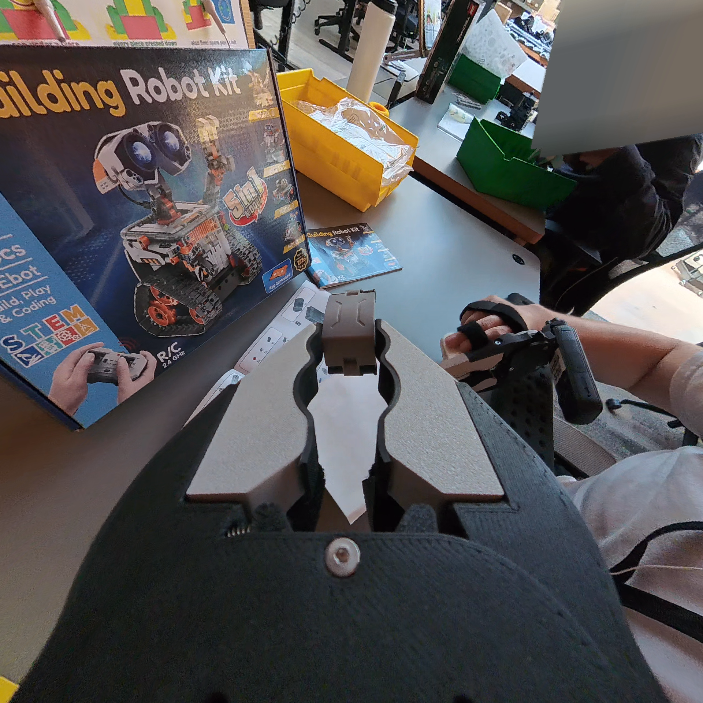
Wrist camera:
**How far is the small booklet at <353, 251> from me, looking through this camera, in cm?**
52.2 cm

**The grey plastic block at <348, 323> — depth, in cm?**
13.2 cm

**The green box at <509, 167> is how far from the camera, in cm?**
75.0 cm

**does the blank white page at <342, 437> sit further than 66 cm away from the lens**
No

**Give the 3D distance separating the grey plastic block at <348, 323> and the small booklet at <353, 251>. I need it in cm.**
42.3 cm

**What is the depth value of the seated person at <627, 190>, in cm?**
83.4 cm

**Could you estimate how far point <217, 359> is from the camera, in cm?**
33.8 cm

**what is distance of the printed instruction sheet at <266, 342> to the camera
I need it in cm.**
36.6 cm

